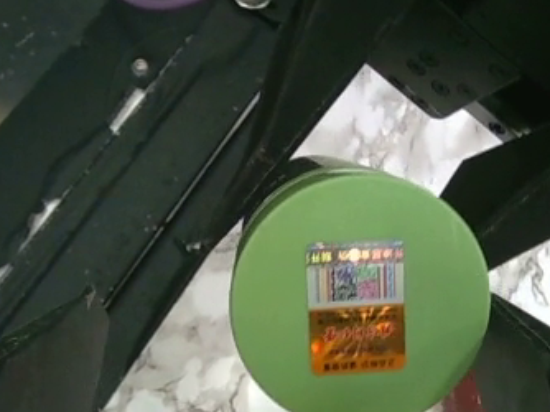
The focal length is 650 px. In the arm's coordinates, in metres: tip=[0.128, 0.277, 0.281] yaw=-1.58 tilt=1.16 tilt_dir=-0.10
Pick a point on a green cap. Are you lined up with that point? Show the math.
Green cap: at (359, 290)
Going straight down, the gripper lands at: (282, 313)
Error right in the image ≈ 0.009 m
Error up in the image ≈ -0.001 m
Image right, in the arm's axes = (cos(yaw), sin(yaw)) = (cos(-1.58), sin(-1.58)) = (-0.009, -1.000)
Image up, in the arm's axes = (-sin(yaw), cos(yaw)) = (1.000, -0.009)
Move = error right · image right + error up · image up = 0.009 · (-0.009, -1.000) + (-0.001) · (1.000, -0.009) = (-0.001, -0.009) m
New position = tip + move = (0.128, 0.277) + (-0.001, -0.009) = (0.127, 0.268) m
Length of the move = √((-0.001)² + (-0.009)²) = 0.009 m
Lined up (within 0.02 m)? 0.009 < 0.02, so yes
